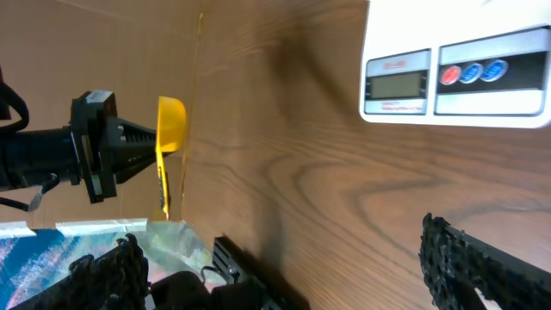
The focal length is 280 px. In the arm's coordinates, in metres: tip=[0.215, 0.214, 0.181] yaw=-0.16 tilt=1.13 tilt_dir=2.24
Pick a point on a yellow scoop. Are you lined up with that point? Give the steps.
Yellow scoop: at (170, 120)
Going straight down, the gripper lands at: (504, 238)
Gap right in the picture ~ -0.215 m
Gap up in the picture ~ 0.114 m
Picture right, in the arm's axes = (cos(yaw), sin(yaw)) = (cos(-0.16), sin(-0.16)) = (0.987, -0.159)
Picture up, in the arm's axes = (-sin(yaw), cos(yaw)) = (0.159, 0.987)
Move = gap right * picture right + gap up * picture up = -0.215 * (0.987, -0.159) + 0.114 * (0.159, 0.987) = (-0.194, 0.147) m
Target = tip + move = (0.215, 0.214) + (-0.194, 0.147) = (0.021, 0.361) m
Length of the move = sqrt((-0.194)**2 + 0.147**2) = 0.243 m
Lined up (within 0.02 m)? 0.243 >= 0.02, so no
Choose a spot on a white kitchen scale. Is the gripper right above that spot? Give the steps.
White kitchen scale: at (456, 57)
Going straight down, the gripper lands at: (504, 238)
Gap right in the picture ~ -0.001 m
Gap up in the picture ~ 0.133 m
Picture right, in the arm's axes = (cos(yaw), sin(yaw)) = (cos(-0.16), sin(-0.16)) = (0.987, -0.159)
Picture up, in the arm's axes = (-sin(yaw), cos(yaw)) = (0.159, 0.987)
Move = gap right * picture right + gap up * picture up = -0.001 * (0.987, -0.159) + 0.133 * (0.159, 0.987) = (0.020, 0.131) m
Target = tip + move = (0.215, 0.214) + (0.020, 0.131) = (0.235, 0.345) m
Length of the move = sqrt(0.020**2 + 0.131**2) = 0.133 m
Lined up (within 0.02 m)? 0.133 >= 0.02, so no
